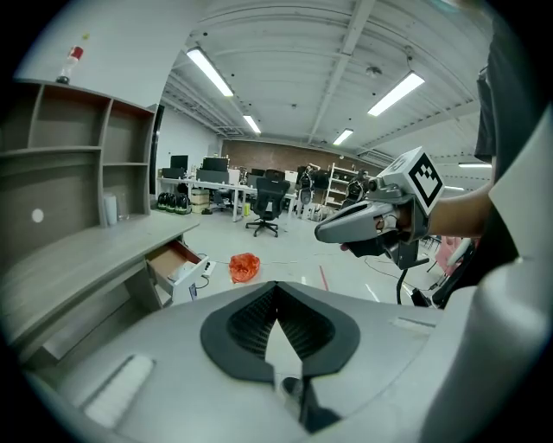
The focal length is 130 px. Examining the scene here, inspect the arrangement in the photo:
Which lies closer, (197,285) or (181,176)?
(197,285)

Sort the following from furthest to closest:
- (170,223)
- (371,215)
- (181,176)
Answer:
(181,176)
(170,223)
(371,215)

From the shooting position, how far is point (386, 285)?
1.30 metres

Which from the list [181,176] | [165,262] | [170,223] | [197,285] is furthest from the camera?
[181,176]

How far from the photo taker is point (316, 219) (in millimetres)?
3916

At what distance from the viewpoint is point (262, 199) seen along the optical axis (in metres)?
2.14

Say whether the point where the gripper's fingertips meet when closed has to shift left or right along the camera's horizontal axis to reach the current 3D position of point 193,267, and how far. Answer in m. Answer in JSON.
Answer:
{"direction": "left", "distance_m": 0.330}

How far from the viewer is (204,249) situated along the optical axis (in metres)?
1.58

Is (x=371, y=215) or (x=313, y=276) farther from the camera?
(x=313, y=276)

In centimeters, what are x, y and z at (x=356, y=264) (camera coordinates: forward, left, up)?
(177.1, -124.1, -70.3)

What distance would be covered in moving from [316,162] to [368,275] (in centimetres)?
435.2

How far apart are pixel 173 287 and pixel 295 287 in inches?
18.75

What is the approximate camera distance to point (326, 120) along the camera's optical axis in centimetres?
297.5

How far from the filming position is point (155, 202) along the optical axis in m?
2.63

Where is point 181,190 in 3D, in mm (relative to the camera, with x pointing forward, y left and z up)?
(3307, 2795, 828)

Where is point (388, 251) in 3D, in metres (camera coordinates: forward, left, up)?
(0.159, -0.170, -0.049)

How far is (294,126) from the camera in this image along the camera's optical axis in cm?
376.3

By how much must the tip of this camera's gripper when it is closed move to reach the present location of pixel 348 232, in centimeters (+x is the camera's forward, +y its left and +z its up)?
(4.9, -8.8, 3.6)

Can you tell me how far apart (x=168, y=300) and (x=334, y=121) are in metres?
4.45

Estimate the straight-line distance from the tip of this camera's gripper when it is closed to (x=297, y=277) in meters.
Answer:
1.44

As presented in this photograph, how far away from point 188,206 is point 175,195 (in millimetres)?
449

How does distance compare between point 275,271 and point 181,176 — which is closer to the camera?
point 275,271

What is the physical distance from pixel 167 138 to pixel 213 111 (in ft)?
4.95

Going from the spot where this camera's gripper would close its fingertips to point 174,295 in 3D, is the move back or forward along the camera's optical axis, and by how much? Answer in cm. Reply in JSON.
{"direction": "forward", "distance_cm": 25.5}

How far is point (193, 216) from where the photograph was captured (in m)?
2.62

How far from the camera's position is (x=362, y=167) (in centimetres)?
441.4

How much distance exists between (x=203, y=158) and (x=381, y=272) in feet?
13.05
